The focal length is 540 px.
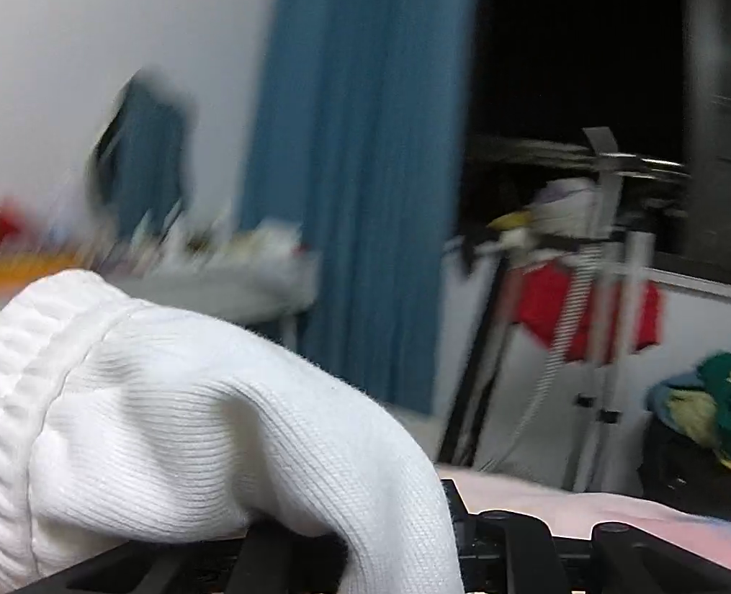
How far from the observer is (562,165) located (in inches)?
82.46

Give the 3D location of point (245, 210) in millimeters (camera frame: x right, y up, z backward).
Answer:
(-491, 361, -2177)

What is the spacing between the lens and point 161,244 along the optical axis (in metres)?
1.694

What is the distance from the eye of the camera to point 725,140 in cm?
156.7

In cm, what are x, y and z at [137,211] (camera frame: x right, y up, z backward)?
(-75.3, 29.7, -166.6)

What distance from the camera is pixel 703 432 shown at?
1237 mm

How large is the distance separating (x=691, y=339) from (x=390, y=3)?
163.1 cm

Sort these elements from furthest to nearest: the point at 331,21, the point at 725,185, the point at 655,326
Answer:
the point at 331,21, the point at 725,185, the point at 655,326

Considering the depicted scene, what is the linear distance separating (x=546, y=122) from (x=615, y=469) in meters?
1.337

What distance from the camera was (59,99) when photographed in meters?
1.326

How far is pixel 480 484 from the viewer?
0.591m

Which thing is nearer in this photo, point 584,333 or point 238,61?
point 584,333

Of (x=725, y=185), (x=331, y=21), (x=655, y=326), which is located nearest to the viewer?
(x=655, y=326)

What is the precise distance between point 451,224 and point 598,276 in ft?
2.299

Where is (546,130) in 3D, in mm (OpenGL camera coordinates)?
(702, 676, -1998)

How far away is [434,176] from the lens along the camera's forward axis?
6.108 feet

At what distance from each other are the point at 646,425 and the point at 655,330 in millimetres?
377

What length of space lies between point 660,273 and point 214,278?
1.394m

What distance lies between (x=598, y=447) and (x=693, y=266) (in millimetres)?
828

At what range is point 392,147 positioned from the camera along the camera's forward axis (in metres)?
1.912

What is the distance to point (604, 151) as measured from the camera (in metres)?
1.136

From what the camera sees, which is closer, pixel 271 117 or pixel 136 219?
pixel 136 219

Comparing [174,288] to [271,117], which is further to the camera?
[271,117]
